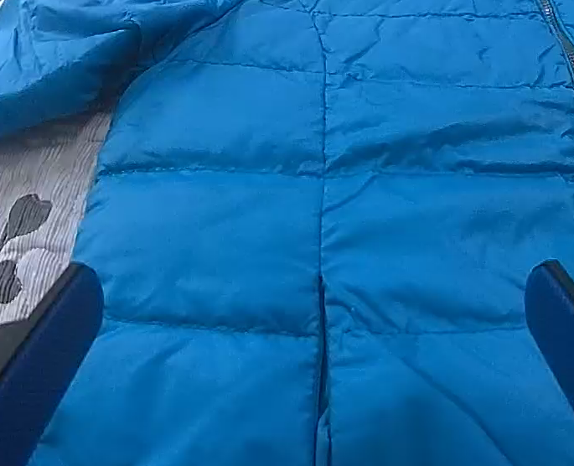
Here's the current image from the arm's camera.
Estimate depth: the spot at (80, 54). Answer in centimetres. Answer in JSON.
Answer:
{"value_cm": 23.6}
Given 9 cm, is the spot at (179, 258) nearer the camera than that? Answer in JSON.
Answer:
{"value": false}
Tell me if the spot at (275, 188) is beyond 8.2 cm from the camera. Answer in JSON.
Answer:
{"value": true}
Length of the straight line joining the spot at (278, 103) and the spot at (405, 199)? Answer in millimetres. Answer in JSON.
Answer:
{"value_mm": 77}
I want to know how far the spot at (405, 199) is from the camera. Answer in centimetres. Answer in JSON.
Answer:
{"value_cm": 19.4}
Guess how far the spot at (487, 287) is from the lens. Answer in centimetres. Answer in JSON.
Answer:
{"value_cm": 17.1}
